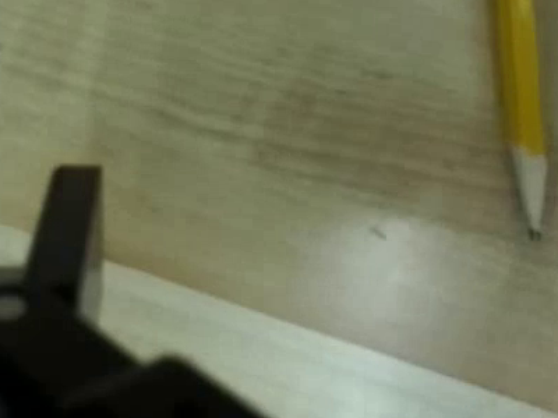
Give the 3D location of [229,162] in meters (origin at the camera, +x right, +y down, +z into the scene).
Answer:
(-0.010, -0.009, 0.198)

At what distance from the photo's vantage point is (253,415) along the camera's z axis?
93mm

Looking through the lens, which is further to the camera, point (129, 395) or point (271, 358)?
point (271, 358)

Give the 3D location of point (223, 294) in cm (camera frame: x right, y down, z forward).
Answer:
(-1.1, 1.7, 20.4)

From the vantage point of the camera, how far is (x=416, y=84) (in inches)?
7.77

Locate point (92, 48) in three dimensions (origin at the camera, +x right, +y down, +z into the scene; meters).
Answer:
(-0.035, -0.031, 0.190)

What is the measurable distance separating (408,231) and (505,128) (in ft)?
0.09

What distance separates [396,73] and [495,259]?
0.138 feet

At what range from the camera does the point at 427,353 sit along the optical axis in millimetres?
210

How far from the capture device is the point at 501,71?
0.20m

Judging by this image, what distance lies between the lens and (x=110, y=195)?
197mm

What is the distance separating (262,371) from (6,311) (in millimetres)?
102

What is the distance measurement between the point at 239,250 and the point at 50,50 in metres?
0.05

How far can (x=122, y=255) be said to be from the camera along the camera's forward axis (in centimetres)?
20.0

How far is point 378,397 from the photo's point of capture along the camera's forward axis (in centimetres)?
21.1

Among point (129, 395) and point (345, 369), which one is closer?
point (129, 395)

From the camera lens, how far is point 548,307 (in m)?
0.21

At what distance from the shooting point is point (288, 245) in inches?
7.97

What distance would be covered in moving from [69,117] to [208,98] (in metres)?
0.03

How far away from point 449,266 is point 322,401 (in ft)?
0.12
